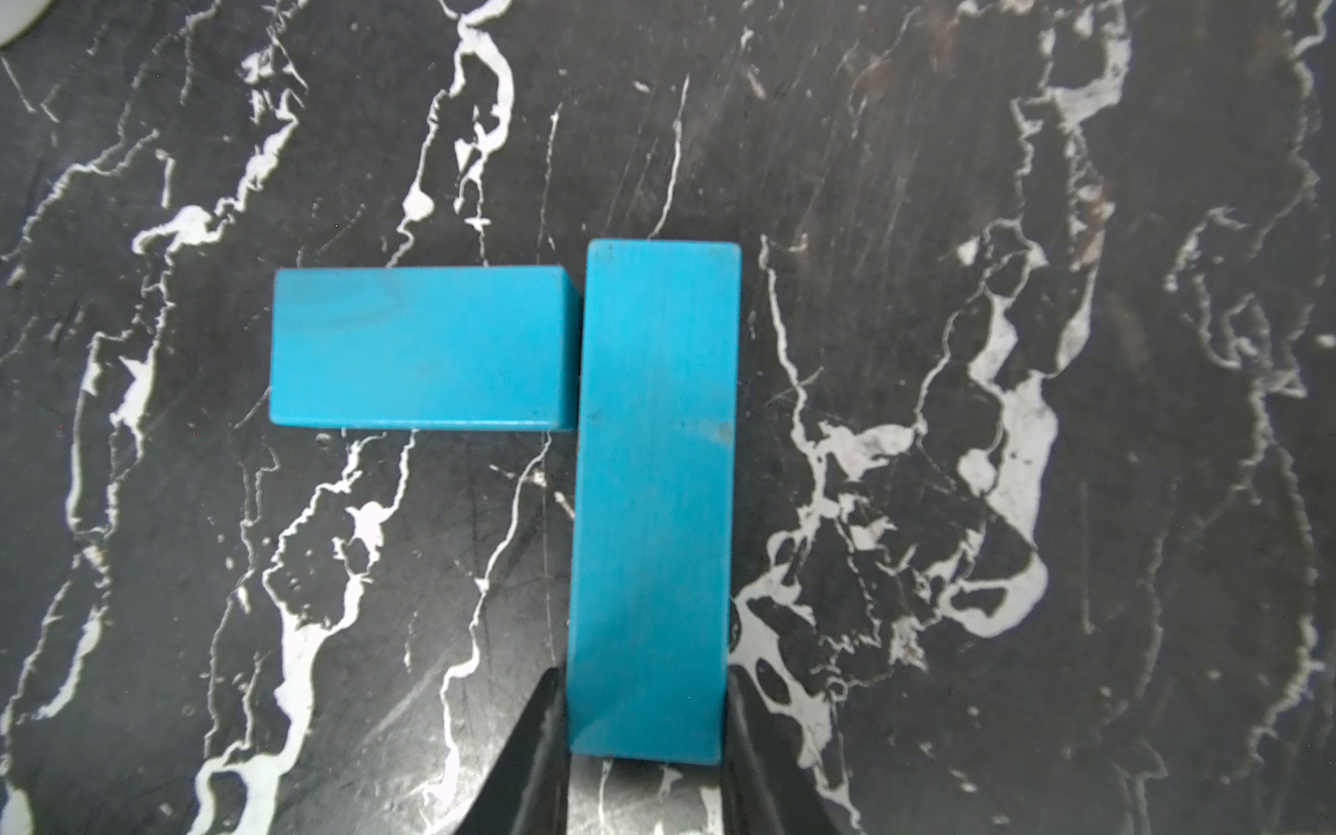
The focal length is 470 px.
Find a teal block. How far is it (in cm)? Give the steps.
Pixel: (647, 656)
Edges: (575, 498), (731, 504)
Size in pixels = sqrt((731 - 575)**2 + (504 - 498)**2) = 156 px
Actual size ~ 2.7 cm
Depth = focal length * actual size / size in pixels = 470 * 2.7 / 156 = 8.1 cm
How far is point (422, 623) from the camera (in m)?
0.100
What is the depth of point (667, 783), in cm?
9.5
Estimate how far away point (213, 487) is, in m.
0.105
